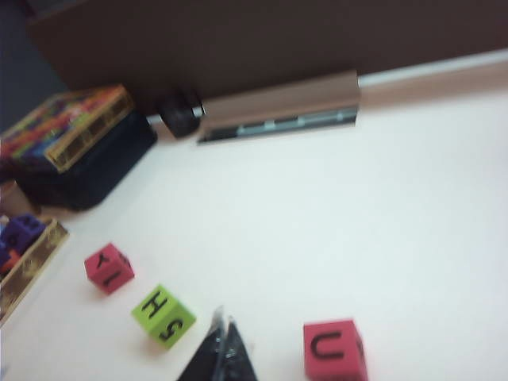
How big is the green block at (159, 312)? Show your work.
Actual size ≈ 6.7 cm
Endpoints: (145, 298), (181, 335)
Apparent size = √((181 - 145)² + (335 - 298)²) = 52 px
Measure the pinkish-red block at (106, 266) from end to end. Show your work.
Actual size ≈ 6.6 cm
Endpoints: (96, 252), (120, 286)
Apparent size = √((120 - 96)² + (286 - 252)²) = 42 px
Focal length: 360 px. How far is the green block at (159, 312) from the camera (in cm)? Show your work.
Depth = focal length · actual size / apparent size = 360 · 6.7 / 52 = 46.4 cm
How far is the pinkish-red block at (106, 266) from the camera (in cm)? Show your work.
Depth = focal length · actual size / apparent size = 360 · 6.6 / 42 = 56.6 cm
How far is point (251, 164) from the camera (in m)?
0.698
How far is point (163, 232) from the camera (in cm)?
64.7
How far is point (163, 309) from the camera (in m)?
0.451
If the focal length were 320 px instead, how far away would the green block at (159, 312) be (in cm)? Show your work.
Depth = focal length · actual size / apparent size = 320 · 6.7 / 52 = 41.2 cm
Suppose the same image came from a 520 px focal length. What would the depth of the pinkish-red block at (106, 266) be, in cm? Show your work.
Depth = focal length · actual size / apparent size = 520 · 6.6 / 42 = 81.7 cm
